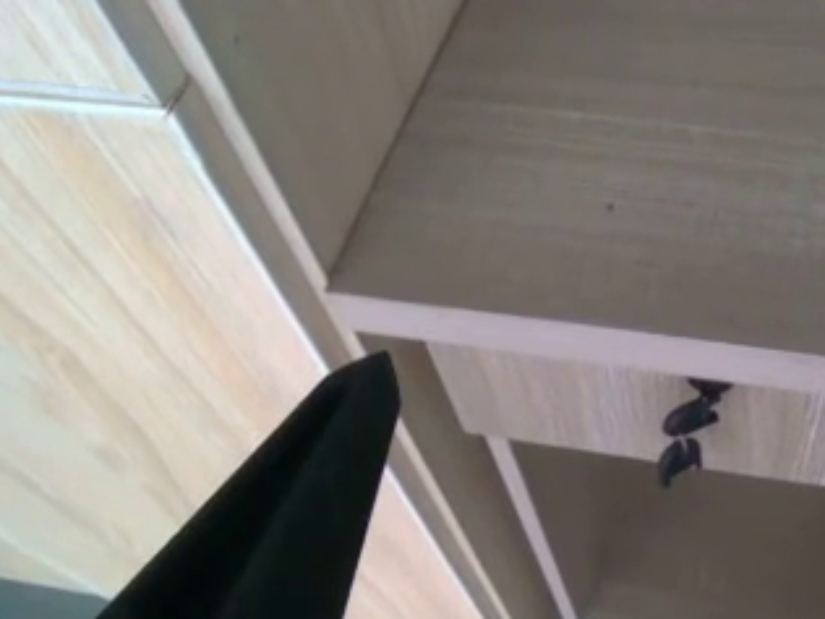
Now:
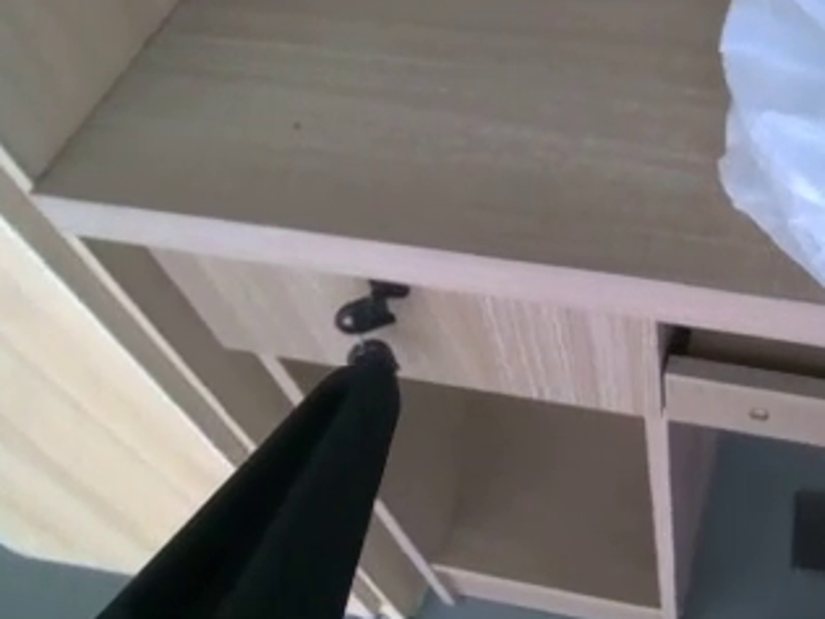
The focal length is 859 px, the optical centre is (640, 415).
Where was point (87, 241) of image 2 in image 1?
[362, 336]
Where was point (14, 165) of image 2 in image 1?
[314, 263]
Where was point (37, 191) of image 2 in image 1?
[332, 289]
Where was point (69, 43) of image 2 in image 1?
[357, 121]
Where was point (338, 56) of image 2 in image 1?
[632, 126]
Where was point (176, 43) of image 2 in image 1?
[445, 112]
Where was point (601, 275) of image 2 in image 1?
out of view
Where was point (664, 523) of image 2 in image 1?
out of view
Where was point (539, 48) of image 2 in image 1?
out of view
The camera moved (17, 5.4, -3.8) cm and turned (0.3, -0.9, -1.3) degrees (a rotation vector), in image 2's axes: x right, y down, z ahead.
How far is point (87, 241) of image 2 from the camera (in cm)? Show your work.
Match in image 1: (362, 336)
Lens distortion: small
Without the rotation = (362, 336) rotated by (-0.3, 0.9, 1.3) degrees = (379, 335)
Disparity in x = 379 - 87 = 292 px
Pixels from centre = 379 - 640 = -261 px
Depth = (focal length · move right - pixels from centre · move ahead) / disparity = (859 · 17 - (-261) · (-3.8)) / 292 = (14603 - 991.8) / 292 = 13611.2 / 292 = 46.6 cm
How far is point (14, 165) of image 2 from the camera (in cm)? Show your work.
Match in image 1: (314, 263)
Lens distortion: small
Without the rotation = (314, 263) rotated by (-0.3, 0.9, 1.3) degrees = (333, 261)
Disparity in x = 333 - 14 = 319 px
Pixels from centre = 333 - 640 = -307 px
Depth = (focal length · move right - pixels from centre · move ahead) / disparity = (859 · 17 - (-307) · (-3.8)) / 319 = (14603 - 1166.6) / 319 = 13436.4 / 319 = 42.1 cm
